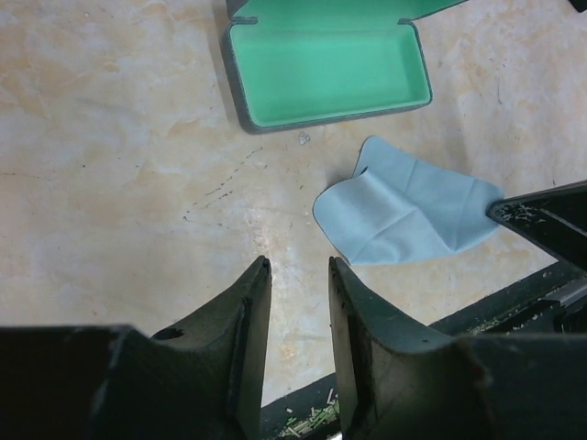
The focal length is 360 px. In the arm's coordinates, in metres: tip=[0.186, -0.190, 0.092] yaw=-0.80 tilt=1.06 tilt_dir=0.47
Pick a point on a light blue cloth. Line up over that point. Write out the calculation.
Light blue cloth: at (404, 210)
Spot straight below the gripper: (240, 265)
Offset right in the picture ≈ 0.115 m
Offset up in the picture ≈ 0.038 m
Picture right, in the arm's axes = (cos(yaw), sin(yaw)) = (cos(-0.80), sin(-0.80)) = (0.697, -0.717)
Picture up, in the arm's axes = (-sin(yaw), cos(yaw)) = (0.717, 0.697)
Move = offset right * picture right + offset up * picture up = 0.115 * (0.697, -0.717) + 0.038 * (0.717, 0.697) = (0.107, -0.056) m
Target = tip + move = (0.186, -0.190) + (0.107, -0.056) = (0.293, -0.246) m
Length of the move = sqrt(0.107^2 + (-0.056)^2) = 0.121 m
Lined up before the move (within 0.02 m)? 0.121 >= 0.02, so no
